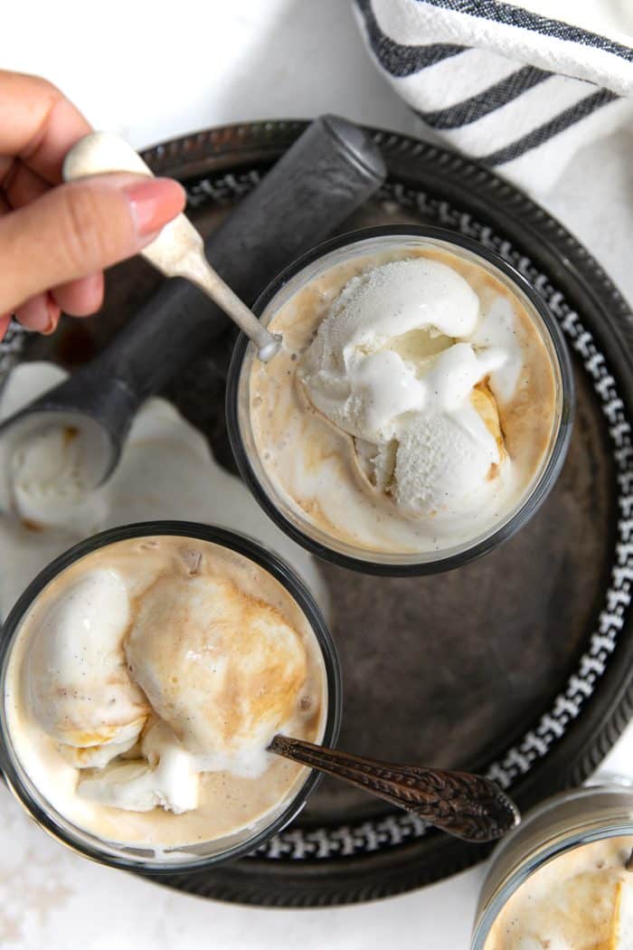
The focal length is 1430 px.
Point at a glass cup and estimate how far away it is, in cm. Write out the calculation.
Position in the image: (292, 510)
Opposite edges: (352, 567), (440, 228)
Size in pixels = √((440 - 352)² + (567 - 228)²) = 350 px
Real size ≈ 9.1 cm
Depth = focal length · real size / size in pixels = 1430 · 9.1 / 350 = 37.2 cm
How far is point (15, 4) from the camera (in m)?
0.420
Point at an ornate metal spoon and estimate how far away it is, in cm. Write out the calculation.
Position in the image: (417, 789)
Opposite edges: (270, 743), (517, 822)
Size in pixels = √((517 - 270)² + (822 - 743)²) = 259 px
Real size ≈ 6.7 cm
Depth = focal length · real size / size in pixels = 1430 · 6.7 / 259 = 37.0 cm
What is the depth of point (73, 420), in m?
0.405
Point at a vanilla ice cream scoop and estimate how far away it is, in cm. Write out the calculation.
Position in the image: (413, 384)
Opposite edges: (377, 267), (453, 514)
Size in pixels = √((453 - 377)² + (514 - 267)²) = 258 px
Real size ≈ 6.4 cm
Depth = focal length · real size / size in pixels = 1430 · 6.4 / 258 = 35.5 cm
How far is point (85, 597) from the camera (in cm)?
36.1
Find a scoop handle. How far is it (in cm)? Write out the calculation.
Position in the image: (246, 254)
Opposite edges: (100, 400), (368, 135)
Size in pixels = √((368 - 100)² + (400 - 135)²) = 377 px
Real size ≈ 10.3 cm
Depth = focal length · real size / size in pixels = 1430 · 10.3 / 377 = 39.1 cm
